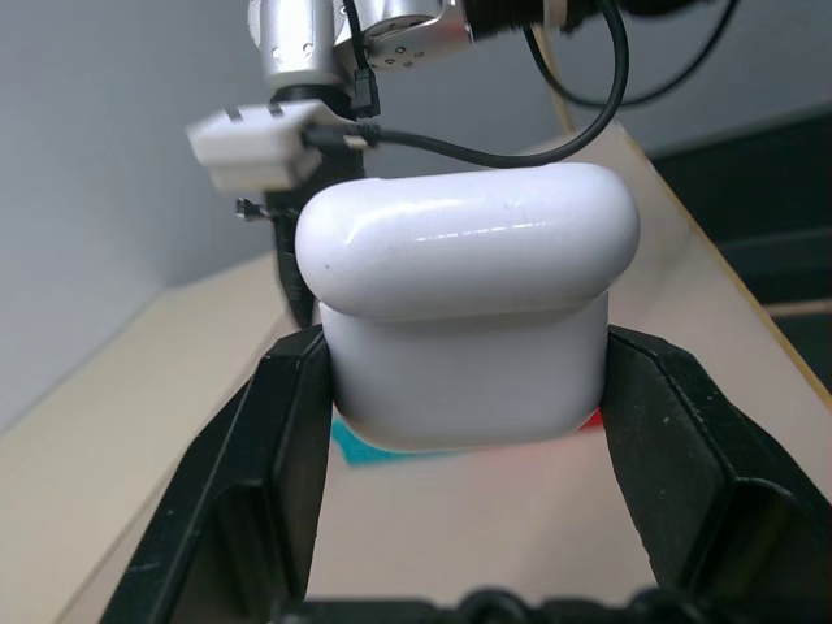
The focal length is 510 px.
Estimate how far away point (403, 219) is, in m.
0.072
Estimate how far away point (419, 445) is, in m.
0.093
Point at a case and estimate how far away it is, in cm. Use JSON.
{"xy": [468, 306], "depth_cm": 7.5}
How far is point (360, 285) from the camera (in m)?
0.072
